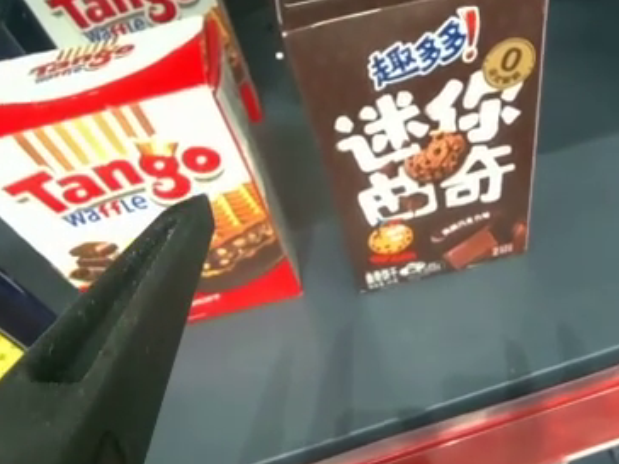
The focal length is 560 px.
Camera distance of the wafer box @ 113,177?
a: 12.4 centimeters
b: 22.5 centimeters
Answer:
b: 22.5 centimeters
In terms of depth, which comes first from the camera: the brown box @ 410,109 or pixel 391,289?
a: the brown box @ 410,109
b: pixel 391,289
Answer:
a: the brown box @ 410,109
Of pixel 211,318 and pixel 19,388, is the latter farther from the camera?
a: No
b: Yes
Answer:
a: No
quick q: pixel 174,41 under 17 centimeters from the cam?
a: No
b: Yes
Answer:
a: No
